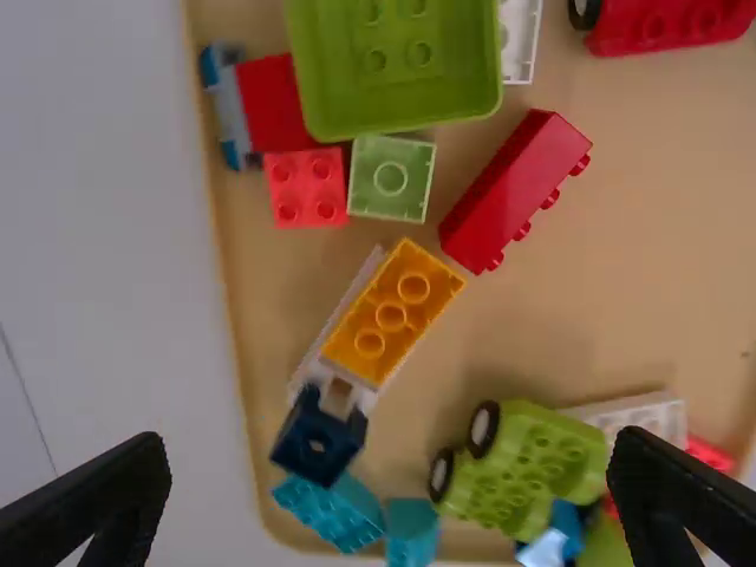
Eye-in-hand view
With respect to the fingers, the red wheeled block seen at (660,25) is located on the right.
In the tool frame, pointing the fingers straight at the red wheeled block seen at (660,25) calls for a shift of 3.7 inches right and 3.3 inches up.
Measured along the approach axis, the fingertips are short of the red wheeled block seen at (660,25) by 4.5 inches.
